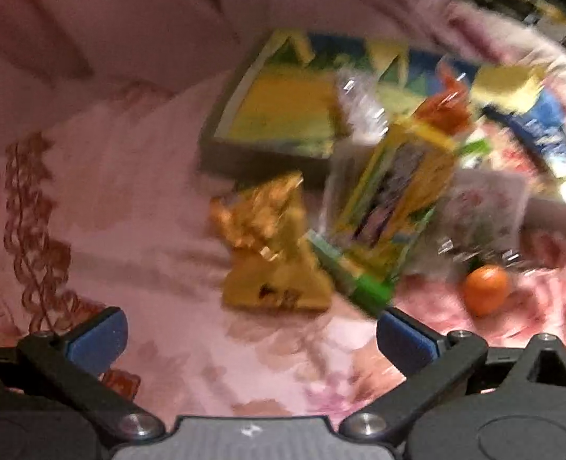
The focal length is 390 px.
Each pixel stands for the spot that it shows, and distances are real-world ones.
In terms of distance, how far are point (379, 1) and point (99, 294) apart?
55.7 cm

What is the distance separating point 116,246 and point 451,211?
235mm

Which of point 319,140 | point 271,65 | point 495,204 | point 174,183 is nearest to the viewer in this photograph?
point 495,204

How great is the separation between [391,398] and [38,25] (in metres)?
0.475

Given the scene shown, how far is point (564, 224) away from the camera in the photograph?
0.271 meters

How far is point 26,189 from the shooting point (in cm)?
26.8

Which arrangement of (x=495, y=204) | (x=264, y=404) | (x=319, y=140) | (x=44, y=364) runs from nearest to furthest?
(x=44, y=364) < (x=264, y=404) < (x=495, y=204) < (x=319, y=140)

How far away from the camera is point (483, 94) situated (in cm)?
41.7

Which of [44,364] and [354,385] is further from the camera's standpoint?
[354,385]

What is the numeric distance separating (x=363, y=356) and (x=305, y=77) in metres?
0.321

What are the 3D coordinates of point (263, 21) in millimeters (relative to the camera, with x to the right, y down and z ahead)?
(-24, -307, 522)

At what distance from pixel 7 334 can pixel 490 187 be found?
0.342 metres

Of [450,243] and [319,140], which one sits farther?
[319,140]

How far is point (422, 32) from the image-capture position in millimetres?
514

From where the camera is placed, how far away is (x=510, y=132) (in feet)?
1.093

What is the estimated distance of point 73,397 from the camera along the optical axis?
0.066 metres

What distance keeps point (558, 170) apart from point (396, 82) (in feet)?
0.694

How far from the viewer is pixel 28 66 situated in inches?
14.41

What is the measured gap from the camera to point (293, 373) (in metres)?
0.208

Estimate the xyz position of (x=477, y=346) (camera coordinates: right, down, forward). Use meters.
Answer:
(0.051, 0.030, 0.090)

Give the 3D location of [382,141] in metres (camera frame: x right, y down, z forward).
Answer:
(0.065, -0.057, 0.244)

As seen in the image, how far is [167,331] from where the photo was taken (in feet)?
0.707
